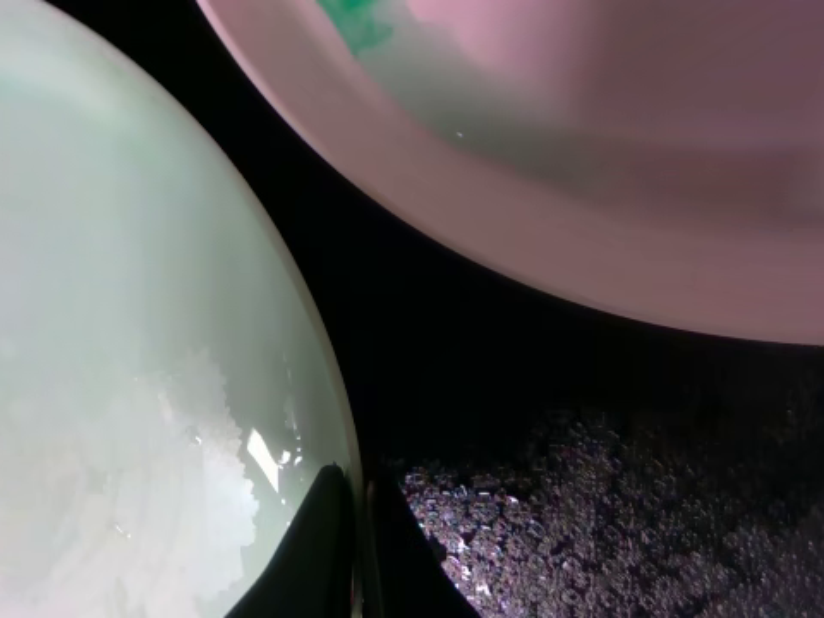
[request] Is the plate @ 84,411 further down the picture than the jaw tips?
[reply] No.
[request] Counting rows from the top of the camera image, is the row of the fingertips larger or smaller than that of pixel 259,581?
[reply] Smaller.
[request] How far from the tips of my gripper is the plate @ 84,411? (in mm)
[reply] ~62 millimeters.
